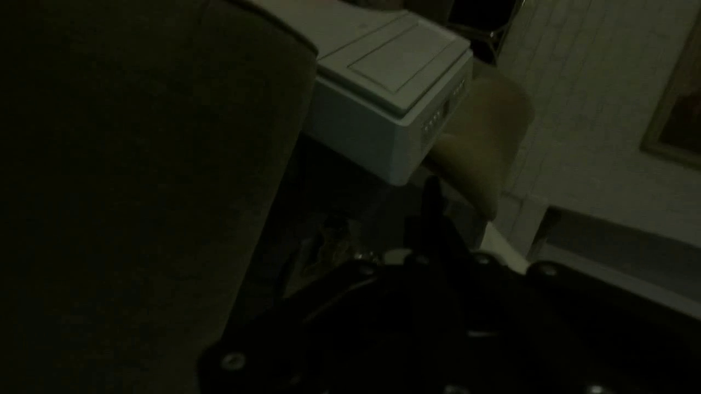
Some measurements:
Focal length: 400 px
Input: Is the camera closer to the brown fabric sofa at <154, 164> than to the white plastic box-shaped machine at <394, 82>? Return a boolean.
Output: True
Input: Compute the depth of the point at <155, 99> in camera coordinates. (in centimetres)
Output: 39.0
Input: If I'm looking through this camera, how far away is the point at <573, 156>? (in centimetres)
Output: 179.6
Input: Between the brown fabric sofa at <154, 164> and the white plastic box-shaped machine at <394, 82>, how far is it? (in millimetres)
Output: 413
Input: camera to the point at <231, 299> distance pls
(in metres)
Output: 0.537
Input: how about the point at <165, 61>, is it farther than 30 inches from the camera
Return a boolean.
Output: False
